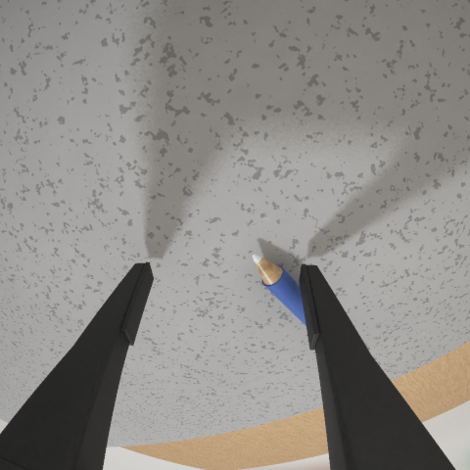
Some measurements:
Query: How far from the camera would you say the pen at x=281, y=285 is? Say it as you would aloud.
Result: Twelve centimetres
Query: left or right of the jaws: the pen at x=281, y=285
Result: Right
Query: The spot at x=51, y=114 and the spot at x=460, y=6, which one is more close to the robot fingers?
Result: The spot at x=51, y=114
